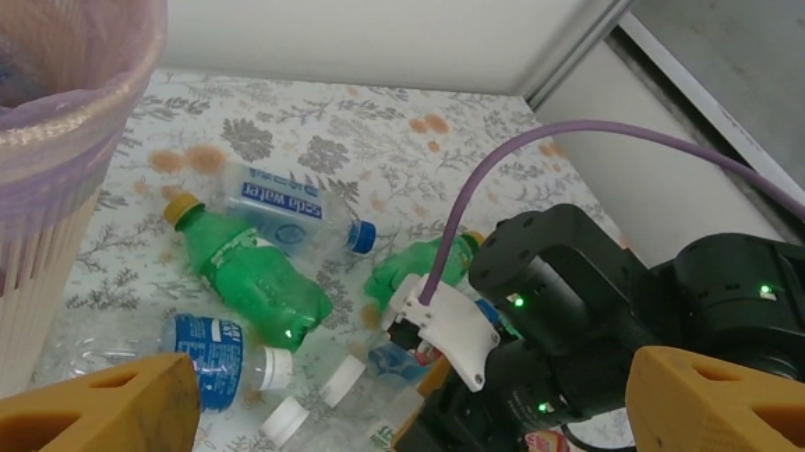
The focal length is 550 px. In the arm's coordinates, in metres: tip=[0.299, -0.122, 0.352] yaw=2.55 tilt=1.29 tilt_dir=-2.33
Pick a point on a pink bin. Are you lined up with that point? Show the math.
Pink bin: pixel (46, 116)
Going straight down, the gripper lands: below the image
Offset right in the image ≈ -0.086 m
Offset up in the image ≈ 0.072 m
Image right, in the arm's axes = (cos(yaw), sin(yaw)) = (cos(2.55), sin(2.55)) = (-0.830, 0.558)
Image up, in the arm's axes = (-sin(yaw), cos(yaw)) = (-0.558, -0.830)
Move = offset right × image right + offset up × image up = -0.086 × (-0.830, 0.558) + 0.072 × (-0.558, -0.830) = (0.031, -0.108) m
New position = tip + move = (0.299, -0.122) + (0.031, -0.108) = (0.330, -0.230) m
Distance to move = √(0.031² + (-0.108)²) = 0.112 m
Lined up (within 0.02 m)? 0.112 ≥ 0.02, so no
